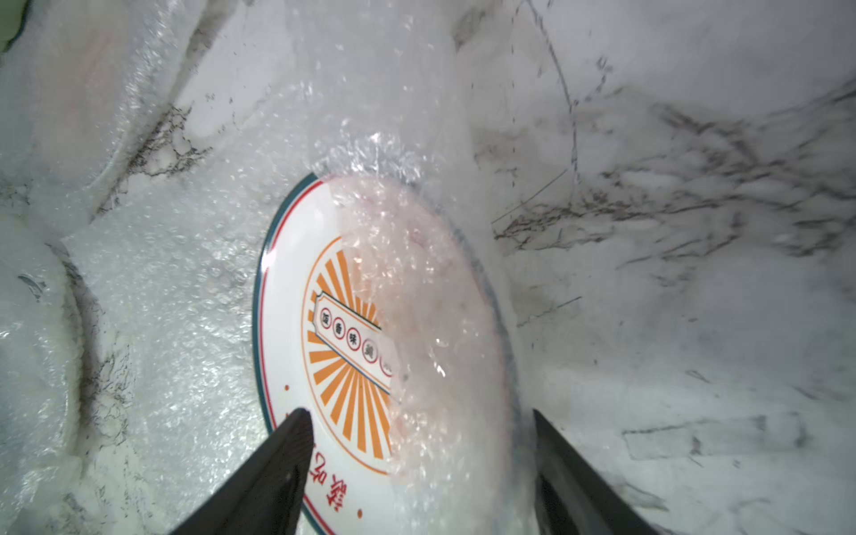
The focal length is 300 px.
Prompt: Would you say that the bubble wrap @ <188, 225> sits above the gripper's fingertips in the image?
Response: Yes.

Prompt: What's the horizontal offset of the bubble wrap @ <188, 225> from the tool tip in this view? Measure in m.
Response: Best guess: 0.18 m to the left.

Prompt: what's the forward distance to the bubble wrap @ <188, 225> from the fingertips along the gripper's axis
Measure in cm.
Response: 16 cm.

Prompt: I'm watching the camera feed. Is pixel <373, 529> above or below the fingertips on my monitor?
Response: In the picture, pixel <373, 529> is below the fingertips.

